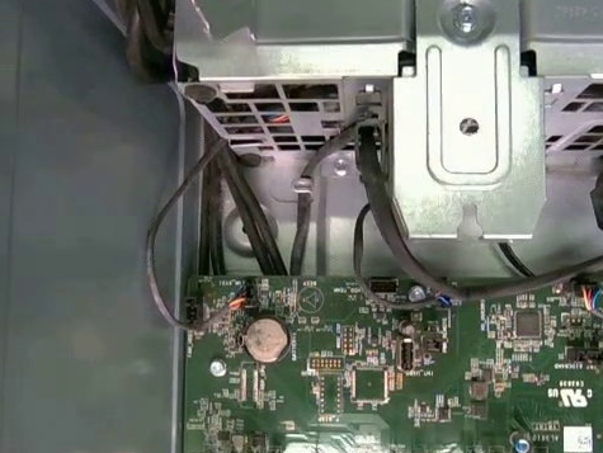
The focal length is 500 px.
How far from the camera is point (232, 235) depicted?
0.867ft

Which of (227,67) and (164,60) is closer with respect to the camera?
(227,67)

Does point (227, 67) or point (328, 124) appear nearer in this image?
point (227, 67)

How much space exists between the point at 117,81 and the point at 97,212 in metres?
0.05

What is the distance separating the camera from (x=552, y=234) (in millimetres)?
242

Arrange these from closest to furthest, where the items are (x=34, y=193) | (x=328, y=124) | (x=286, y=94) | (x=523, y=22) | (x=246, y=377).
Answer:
(x=34, y=193), (x=523, y=22), (x=286, y=94), (x=328, y=124), (x=246, y=377)

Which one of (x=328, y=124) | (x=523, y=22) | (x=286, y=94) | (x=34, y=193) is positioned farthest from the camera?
(x=328, y=124)

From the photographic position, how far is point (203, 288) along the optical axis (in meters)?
0.25

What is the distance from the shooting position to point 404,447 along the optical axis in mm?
224

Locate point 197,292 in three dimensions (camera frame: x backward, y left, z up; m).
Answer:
(-0.245, 0.050, -0.032)

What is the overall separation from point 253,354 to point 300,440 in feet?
0.15

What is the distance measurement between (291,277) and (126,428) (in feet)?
0.32

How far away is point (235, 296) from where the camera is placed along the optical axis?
0.22 metres

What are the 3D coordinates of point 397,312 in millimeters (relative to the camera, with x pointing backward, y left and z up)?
(-233, -46, -41)

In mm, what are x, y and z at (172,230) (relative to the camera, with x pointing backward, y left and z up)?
(-236, 59, -2)

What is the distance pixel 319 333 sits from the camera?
0.775ft

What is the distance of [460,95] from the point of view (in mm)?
160

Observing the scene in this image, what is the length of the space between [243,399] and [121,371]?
69mm

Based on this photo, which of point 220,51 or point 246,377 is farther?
point 246,377

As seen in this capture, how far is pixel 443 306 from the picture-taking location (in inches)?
9.07

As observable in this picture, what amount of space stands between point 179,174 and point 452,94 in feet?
0.45

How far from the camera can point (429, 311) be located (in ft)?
0.76

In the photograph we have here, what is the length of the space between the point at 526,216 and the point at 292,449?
153 mm
